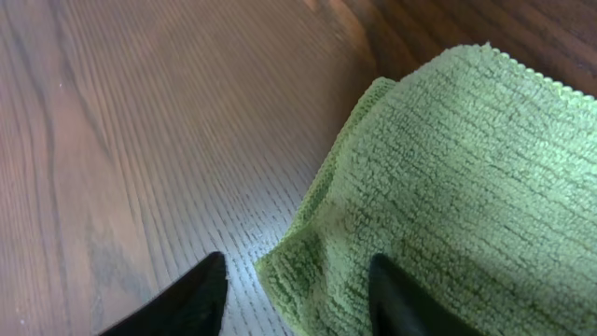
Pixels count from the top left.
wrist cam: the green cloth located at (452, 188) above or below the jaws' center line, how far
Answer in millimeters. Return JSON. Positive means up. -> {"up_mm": 29}
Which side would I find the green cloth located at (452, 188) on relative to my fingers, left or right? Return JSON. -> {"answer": "right"}
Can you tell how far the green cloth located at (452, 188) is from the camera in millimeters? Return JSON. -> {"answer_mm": 88}
